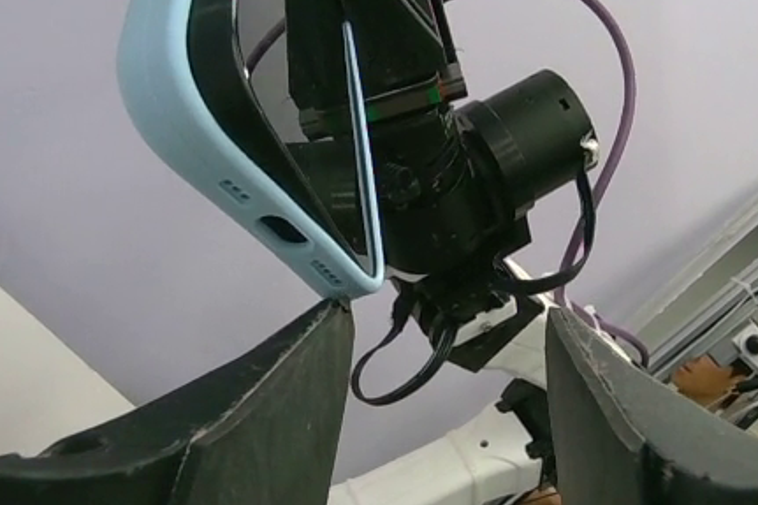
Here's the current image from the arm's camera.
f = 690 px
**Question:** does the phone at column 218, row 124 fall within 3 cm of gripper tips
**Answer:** Nope

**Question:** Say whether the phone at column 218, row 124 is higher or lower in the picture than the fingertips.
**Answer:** Higher

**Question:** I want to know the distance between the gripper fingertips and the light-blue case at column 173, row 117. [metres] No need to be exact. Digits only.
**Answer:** 0.07

